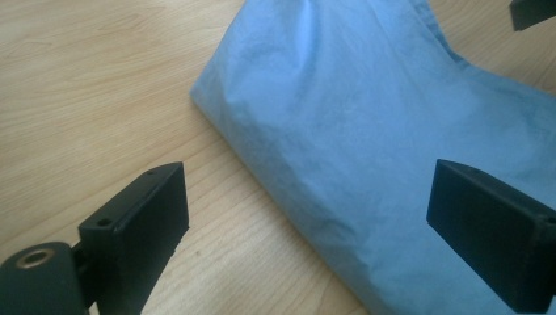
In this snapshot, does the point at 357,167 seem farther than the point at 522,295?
Yes

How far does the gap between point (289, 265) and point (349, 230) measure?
0.131 feet

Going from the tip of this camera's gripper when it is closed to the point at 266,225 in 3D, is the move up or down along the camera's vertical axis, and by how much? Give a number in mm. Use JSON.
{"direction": "down", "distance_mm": 31}

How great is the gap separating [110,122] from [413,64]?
218 mm

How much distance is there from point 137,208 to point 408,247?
0.123 meters

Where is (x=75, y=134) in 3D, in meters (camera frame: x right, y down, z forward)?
(-0.134, -0.015, 0.186)

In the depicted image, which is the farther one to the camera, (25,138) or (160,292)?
(25,138)

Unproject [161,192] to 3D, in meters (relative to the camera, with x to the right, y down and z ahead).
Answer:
(-0.032, 0.010, 0.078)

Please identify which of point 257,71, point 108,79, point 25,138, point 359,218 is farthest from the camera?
point 108,79

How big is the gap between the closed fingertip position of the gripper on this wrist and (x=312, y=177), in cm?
2.9

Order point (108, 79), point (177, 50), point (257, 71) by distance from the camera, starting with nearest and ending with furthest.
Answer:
point (257, 71) → point (108, 79) → point (177, 50)

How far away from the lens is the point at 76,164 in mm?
175

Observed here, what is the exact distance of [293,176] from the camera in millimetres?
143

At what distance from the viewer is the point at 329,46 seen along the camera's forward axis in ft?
0.565

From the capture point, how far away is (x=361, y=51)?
7.09 inches

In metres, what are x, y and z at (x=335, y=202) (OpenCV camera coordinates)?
(0.027, 0.022, 0.138)

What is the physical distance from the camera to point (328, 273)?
151mm

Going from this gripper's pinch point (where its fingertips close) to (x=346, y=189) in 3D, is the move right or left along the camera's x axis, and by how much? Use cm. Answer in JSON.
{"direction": "right", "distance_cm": 2.4}

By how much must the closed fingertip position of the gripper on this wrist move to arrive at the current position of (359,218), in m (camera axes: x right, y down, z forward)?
(0.030, 0.022, 0.024)

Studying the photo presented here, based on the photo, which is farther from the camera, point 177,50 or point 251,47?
point 177,50

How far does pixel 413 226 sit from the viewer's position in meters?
0.138

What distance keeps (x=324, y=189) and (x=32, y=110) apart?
0.674 feet

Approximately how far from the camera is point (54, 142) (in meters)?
0.182

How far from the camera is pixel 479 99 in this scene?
208 millimetres

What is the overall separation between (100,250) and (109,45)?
0.232 m

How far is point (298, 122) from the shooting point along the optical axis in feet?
0.488

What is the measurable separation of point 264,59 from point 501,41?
0.257 m
